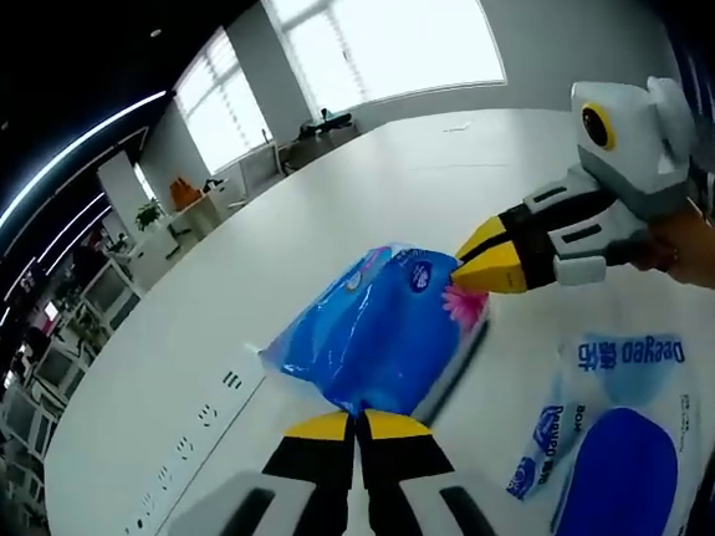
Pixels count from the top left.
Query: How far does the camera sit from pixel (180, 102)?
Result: approx. 296.1 cm
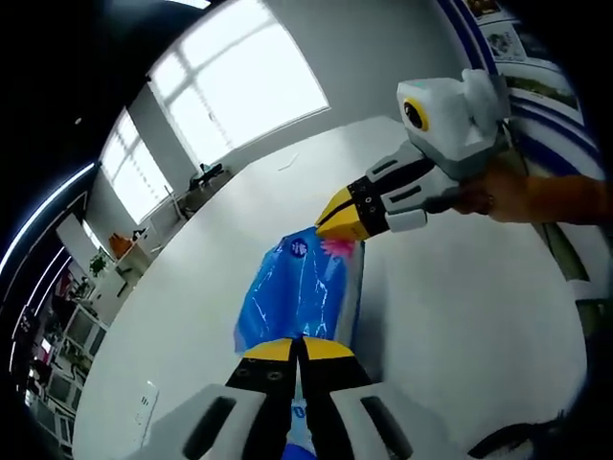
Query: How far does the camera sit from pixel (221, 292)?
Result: approx. 34.0 cm
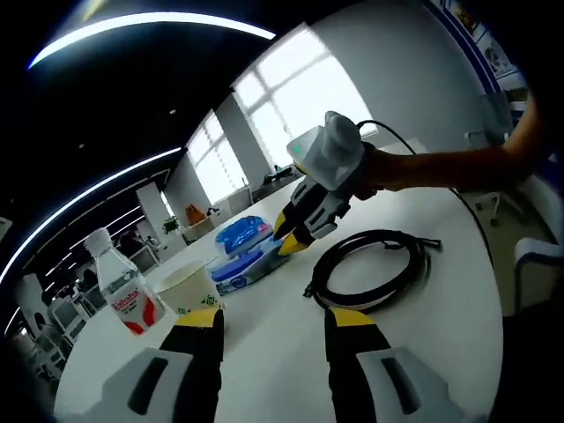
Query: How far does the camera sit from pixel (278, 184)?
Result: approx. 283.7 cm
